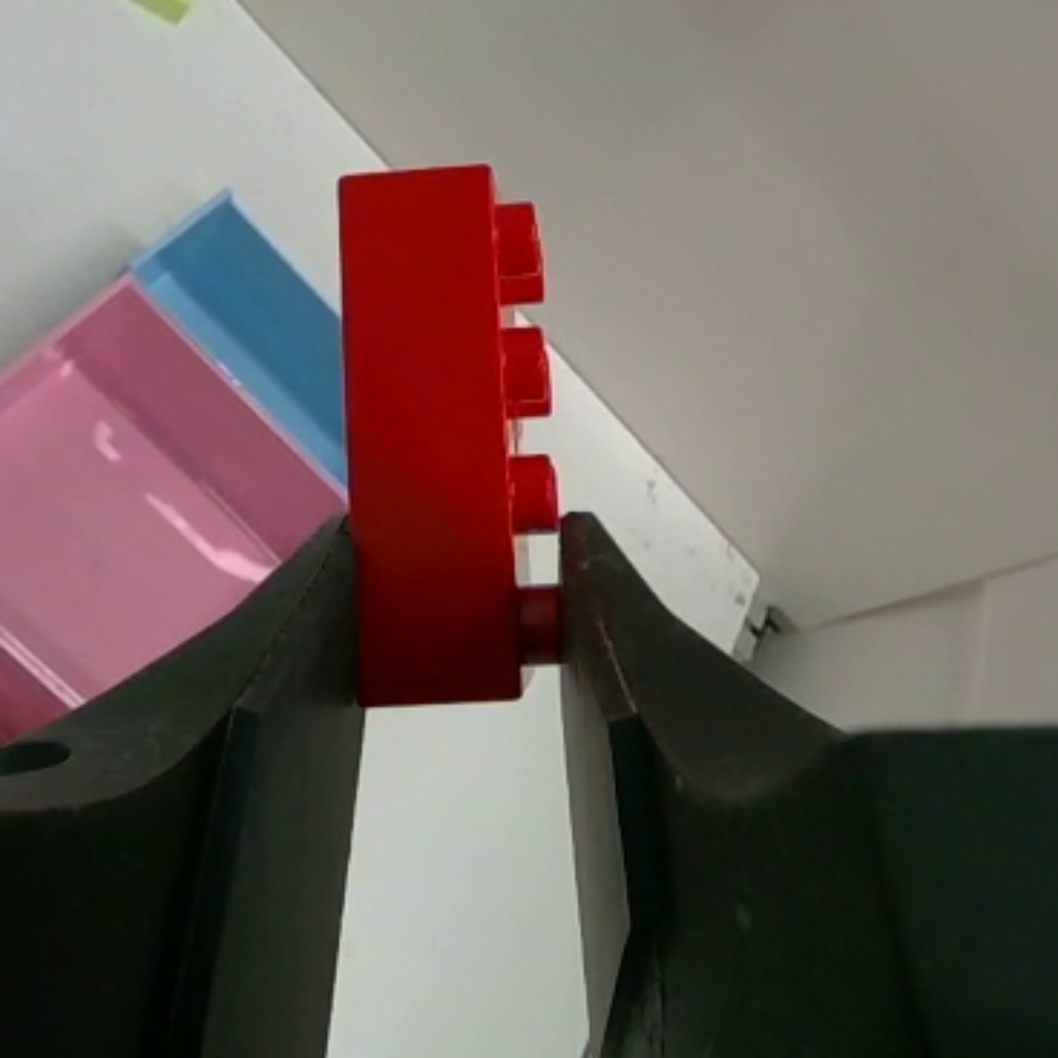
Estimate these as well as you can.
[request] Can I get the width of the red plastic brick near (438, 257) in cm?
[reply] 2.0
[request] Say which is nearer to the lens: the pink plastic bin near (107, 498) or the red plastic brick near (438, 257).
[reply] red plastic brick
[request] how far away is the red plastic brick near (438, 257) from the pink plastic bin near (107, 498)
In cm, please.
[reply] 42.5
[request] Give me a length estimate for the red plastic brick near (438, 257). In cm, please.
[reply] 6.2
